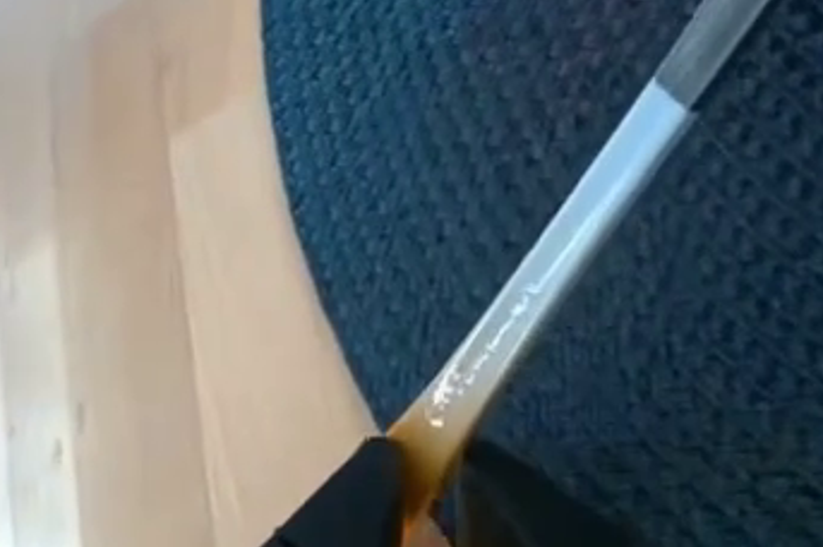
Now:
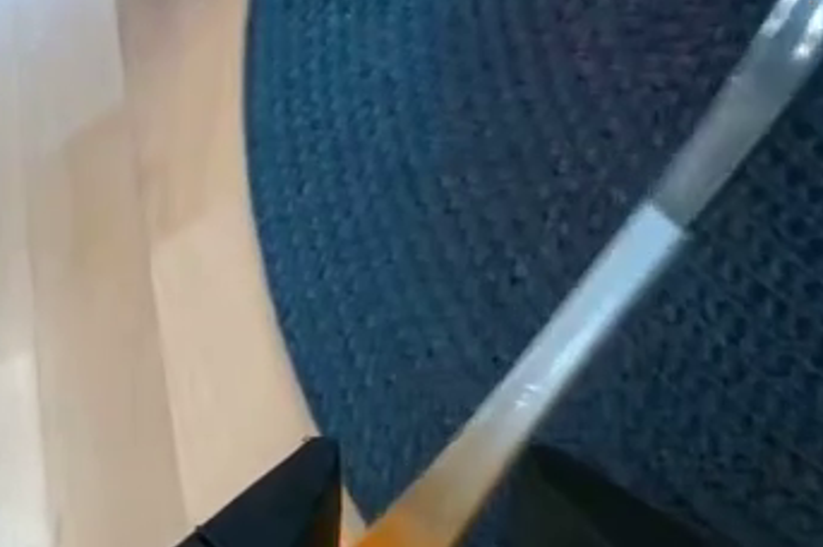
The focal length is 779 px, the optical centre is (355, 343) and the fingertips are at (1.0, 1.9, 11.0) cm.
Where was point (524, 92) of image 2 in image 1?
out of view
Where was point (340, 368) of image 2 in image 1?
[351, 255]
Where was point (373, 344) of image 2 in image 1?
[384, 230]
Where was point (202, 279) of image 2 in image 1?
[218, 170]
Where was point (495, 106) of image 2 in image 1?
out of view
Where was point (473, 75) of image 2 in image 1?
out of view
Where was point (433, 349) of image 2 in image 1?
[444, 234]
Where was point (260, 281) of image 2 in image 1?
[275, 170]
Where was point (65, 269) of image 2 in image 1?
[87, 162]
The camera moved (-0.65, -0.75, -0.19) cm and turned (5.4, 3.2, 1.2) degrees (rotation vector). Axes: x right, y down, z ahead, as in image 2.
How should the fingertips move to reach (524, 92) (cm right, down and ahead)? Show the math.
In image 1: out of view, so can't triangulate
Depth ≈ 14.0 cm
Right of the camera = (x - centre x) · depth / focal length = (524 - 355) · 14.0 / 779 = 3.0 cm
Down from the camera = (y - centre y) · depth / focal length = (92 - 343) · 14.0 / 779 = -4.5 cm
Offset = (right, down, depth) - fingertips = (3.0, -4.5, 14.0) - (1.0, 1.9, 11.0) = (2.0, -6.4, 3.0) cm
Between the fingers? no
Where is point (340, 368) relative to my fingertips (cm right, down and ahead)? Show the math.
In image 1: (351, 255)
Lens distortion: small
With the camera's turn undone = (351, 255) rotated by (-5.4, -3.2, -1.2) degrees = (306, 329)
Parallax in y = 329 - 368 = -39 px
Pixels from centre = 329 - 343 = -14 px
Depth = (focal length · move down - pixels from centre · move ahead) / parallax = (779 · (-0.75) - (-14) · (-0.19)) / (-39) = (-584.25 - 2.66) / (-39) = -586.91 / (-39) = 15.0 cm
Right of the camera = (x - centre x) · depth / focal length = (340 - 355) · 15.0 / 779 = -0.3 cm
Down from the camera = (y - centre y) · depth / focal length = (368 - 343) · 15.0 / 779 = 0.5 cm
Offset = (right, down, depth) - fingertips = (-0.3, 0.5, 15.0) - (1.0, 1.9, 11.0) = (-1.3, -1.4, 4.0) cm
Between the fingers? no
